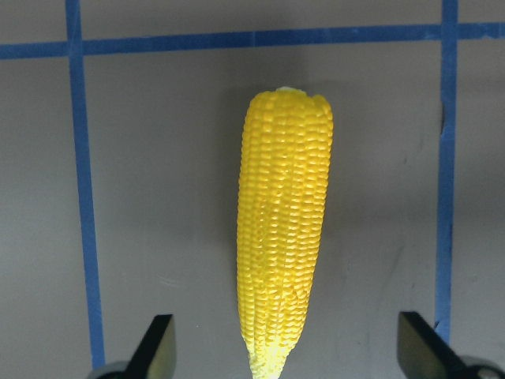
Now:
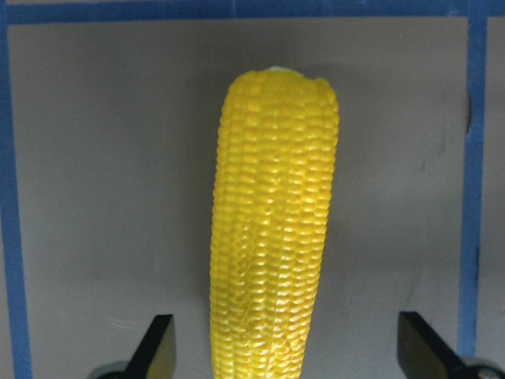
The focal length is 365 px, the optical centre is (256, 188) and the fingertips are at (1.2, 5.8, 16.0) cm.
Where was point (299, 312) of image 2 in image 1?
[303, 269]
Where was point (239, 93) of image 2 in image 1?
[257, 108]
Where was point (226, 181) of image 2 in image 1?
[248, 172]
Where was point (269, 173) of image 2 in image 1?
[279, 166]
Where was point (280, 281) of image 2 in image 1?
[288, 245]
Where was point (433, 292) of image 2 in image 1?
[414, 261]
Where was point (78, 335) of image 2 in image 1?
[136, 291]
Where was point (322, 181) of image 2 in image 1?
[319, 172]
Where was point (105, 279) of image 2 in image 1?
[156, 248]
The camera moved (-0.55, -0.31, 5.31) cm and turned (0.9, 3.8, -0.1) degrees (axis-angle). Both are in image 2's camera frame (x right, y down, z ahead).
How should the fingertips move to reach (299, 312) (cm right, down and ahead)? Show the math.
Same point in image 1: (303, 269)
Lens distortion: small
Without the rotation = (303, 269) rotated by (-0.9, -3.8, 0.1) degrees = (279, 275)
Disparity in y = 275 - 312 = -37 px
Pixels from centre = 275 - 188 = 87 px
Depth = (focal length * move down - pixels from centre * move ahead) / disparity = (365 * (-0.31) - 87 * 5.31) / (-37) = (-113.15 - 461.97) / (-37) = -575.12 / (-37) = 15.5 cm
Right of the camera = (x - centre x) * depth / focal length = (299 - 256) * 15.5 / 365 = 1.8 cm
Down from the camera = (y - centre y) * depth / focal length = (312 - 188) * 15.5 / 365 = 5.3 cm
Offset = (right, down, depth) - fingertips = (1.8, 5.3, 15.5) - (1.2, 5.8, 16.0) = (0.6, -0.5, -0.5) cm
Between the fingers? yes
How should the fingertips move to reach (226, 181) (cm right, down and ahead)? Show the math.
Same point in image 1: (248, 172)
Lens distortion: small
Without the rotation = (248, 172) rotated by (-0.9, -3.8, 0.1) degrees = (224, 178)
Disparity in y = 178 - 181 = -3 px, too small to triangulate
Depth by eye ≈ 15.2 cm
Right of the camera = (x - centre x) * depth / focal length = (226 - 256) * 15.2 / 365 = -1.2 cm
Down from the camera = (y - centre y) * depth / focal length = (181 - 188) * 15.2 / 365 = -0.3 cm
Offset = (right, down, depth) - fingertips = (-1.2, -0.3, 15.2) - (1.2, 5.8, 16.0) = (-2.4, -6.1, -0.8) cm
Between the fingers? no
